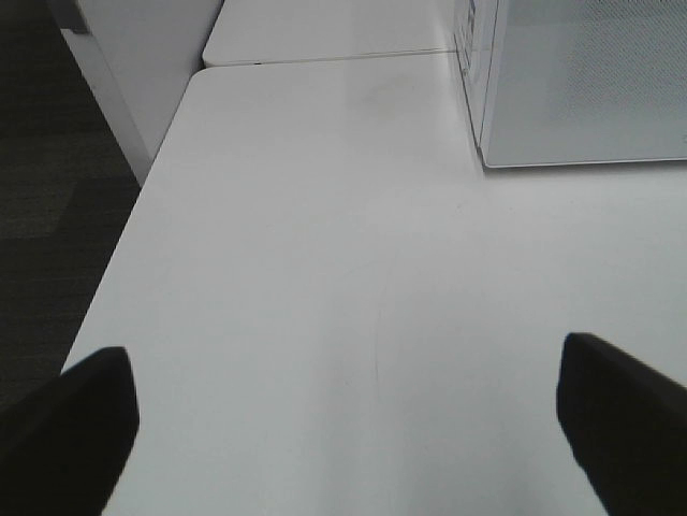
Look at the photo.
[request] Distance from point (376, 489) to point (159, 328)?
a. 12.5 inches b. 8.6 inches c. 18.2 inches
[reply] b
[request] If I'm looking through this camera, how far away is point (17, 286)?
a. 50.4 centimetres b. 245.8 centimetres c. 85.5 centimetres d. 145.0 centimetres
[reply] d
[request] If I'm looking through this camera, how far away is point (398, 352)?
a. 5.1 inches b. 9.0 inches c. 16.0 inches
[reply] c
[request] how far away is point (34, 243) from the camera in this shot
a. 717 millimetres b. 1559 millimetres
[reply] b
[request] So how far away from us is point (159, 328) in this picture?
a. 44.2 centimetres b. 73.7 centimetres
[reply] a
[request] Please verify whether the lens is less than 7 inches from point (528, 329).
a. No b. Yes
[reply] a
